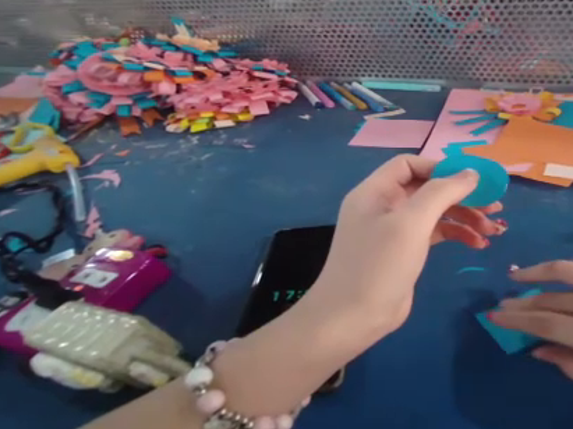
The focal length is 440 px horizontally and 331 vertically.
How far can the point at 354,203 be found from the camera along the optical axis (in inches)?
8.57

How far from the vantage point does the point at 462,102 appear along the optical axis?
495 mm

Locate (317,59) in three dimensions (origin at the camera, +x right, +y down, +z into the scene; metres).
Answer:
(0.047, -0.358, 0.752)

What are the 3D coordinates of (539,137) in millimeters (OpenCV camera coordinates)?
(259, -103, 402)

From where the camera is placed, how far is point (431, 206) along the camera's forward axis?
0.621 ft

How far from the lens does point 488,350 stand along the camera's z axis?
25.9cm

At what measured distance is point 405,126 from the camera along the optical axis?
1.655 ft

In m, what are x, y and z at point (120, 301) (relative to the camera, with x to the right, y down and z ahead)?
(-0.105, 0.076, 0.368)

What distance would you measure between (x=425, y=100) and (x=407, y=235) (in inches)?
17.00

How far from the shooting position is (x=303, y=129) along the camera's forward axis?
565 millimetres

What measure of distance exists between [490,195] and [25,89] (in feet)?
3.265

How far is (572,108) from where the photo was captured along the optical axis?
42.4cm

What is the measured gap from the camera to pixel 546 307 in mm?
226

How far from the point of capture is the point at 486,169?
204 mm
